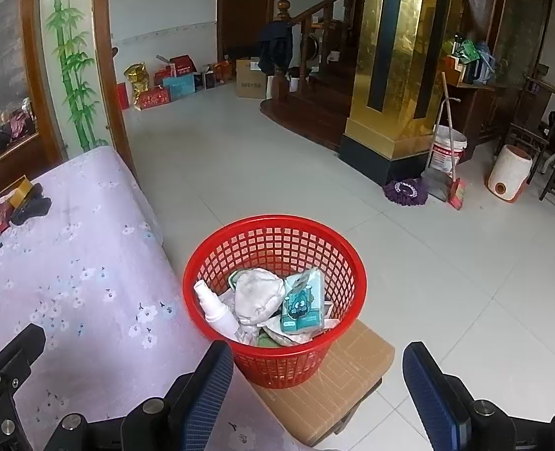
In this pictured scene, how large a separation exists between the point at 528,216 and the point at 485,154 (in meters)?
1.062

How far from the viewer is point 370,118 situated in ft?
5.972

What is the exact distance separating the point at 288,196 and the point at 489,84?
185.9 centimetres

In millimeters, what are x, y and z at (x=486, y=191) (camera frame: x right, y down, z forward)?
(1600, -320, 1961)

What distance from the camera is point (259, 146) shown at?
7.868 feet

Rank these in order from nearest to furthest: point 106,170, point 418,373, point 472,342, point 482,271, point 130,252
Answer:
point 418,373, point 130,252, point 106,170, point 472,342, point 482,271

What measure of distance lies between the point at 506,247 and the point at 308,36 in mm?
2588

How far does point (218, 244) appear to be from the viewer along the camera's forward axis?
0.390 metres

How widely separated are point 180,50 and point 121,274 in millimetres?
4453

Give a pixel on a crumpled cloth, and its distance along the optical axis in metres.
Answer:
(256,291), 0.343 metres

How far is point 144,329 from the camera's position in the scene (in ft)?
1.006

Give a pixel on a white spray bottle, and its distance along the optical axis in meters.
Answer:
[214,309], 0.315 meters

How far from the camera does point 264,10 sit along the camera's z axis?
398.8 centimetres

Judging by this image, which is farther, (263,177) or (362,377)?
(263,177)

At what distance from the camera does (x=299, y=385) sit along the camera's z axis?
40.0cm

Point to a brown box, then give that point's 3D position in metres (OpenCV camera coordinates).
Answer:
(352, 368), at (0.112, 0.219, 0.419)

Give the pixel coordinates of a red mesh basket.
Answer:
[203,263]

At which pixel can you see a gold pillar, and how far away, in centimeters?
(393, 46), 144.9 centimeters

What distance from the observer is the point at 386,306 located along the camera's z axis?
3.962ft

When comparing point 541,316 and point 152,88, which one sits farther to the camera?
point 152,88

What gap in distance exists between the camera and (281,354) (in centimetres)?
25.9

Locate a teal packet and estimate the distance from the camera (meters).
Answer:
(302, 302), 0.349 meters

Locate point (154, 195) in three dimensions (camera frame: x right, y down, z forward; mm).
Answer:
(-821, -217, 1913)
